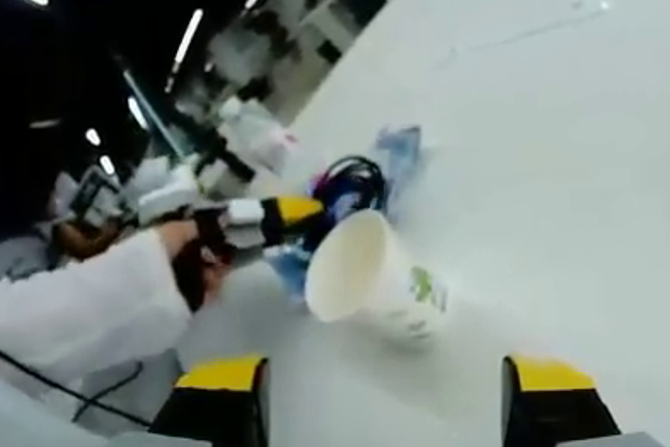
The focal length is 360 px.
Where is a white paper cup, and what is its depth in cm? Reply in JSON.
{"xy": [399, 294], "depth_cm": 19.1}
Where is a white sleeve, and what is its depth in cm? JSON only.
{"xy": [111, 309], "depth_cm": 22.9}
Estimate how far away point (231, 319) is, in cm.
45.8
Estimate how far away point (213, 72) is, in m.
4.563
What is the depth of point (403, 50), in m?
0.642
